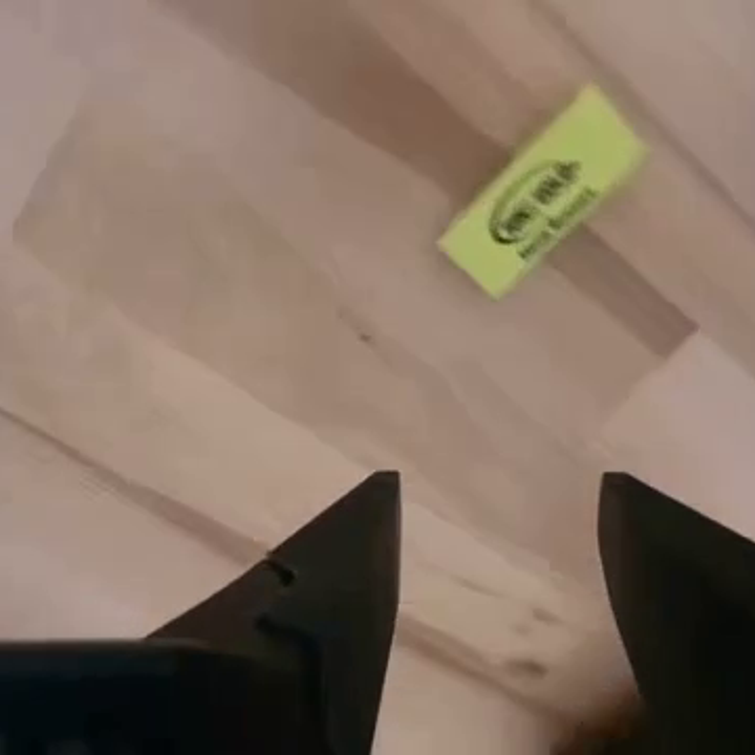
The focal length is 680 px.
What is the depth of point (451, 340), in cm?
18.3
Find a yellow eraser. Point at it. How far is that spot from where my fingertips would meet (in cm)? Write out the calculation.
Where the fingertips would meet: at (509, 499), depth ≈ 10.9 cm
Yellow eraser: at (586, 154), depth ≈ 16.1 cm
Forward = object depth − fingertip depth = 16.1 − 10.9 = 5.2 cm
Right of the fingertips ≈ 2.3 cm
Down from the fingertips ≈ -7.3 cm
Total distance = √(forward² + right² + down²) = √(5.2² + 2.3² + (-7.3)²) = 9.3 cm
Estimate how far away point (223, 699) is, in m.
0.040
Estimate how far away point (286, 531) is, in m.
0.212
